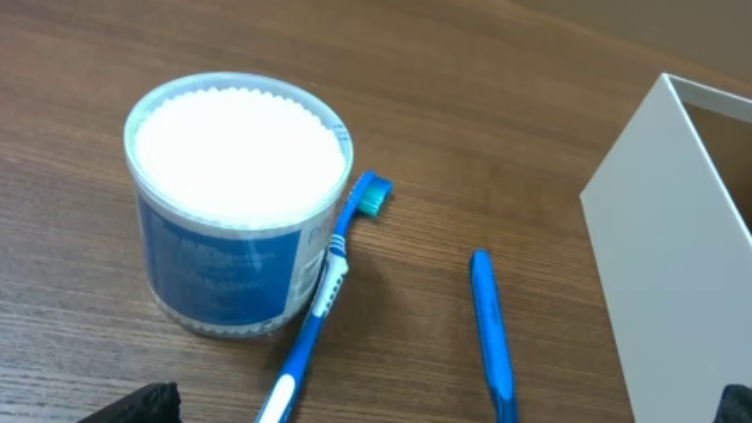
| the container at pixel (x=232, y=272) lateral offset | Left by 7.9 cm |
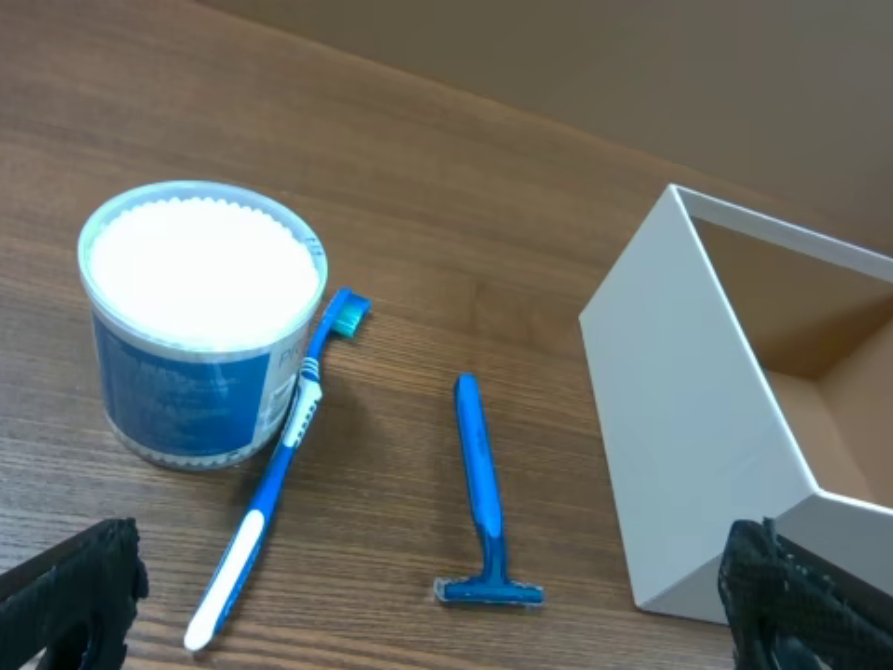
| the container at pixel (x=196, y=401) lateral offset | Left by 7.9 cm |
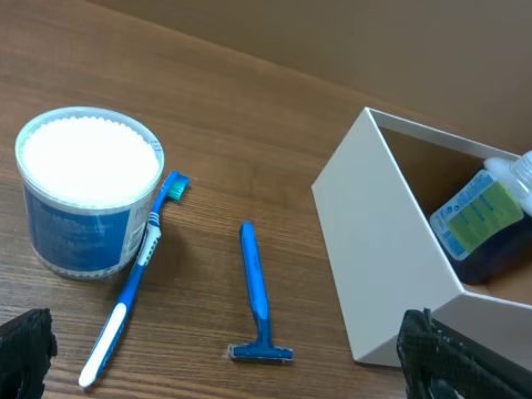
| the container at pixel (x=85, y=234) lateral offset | Left by 7.8 cm |
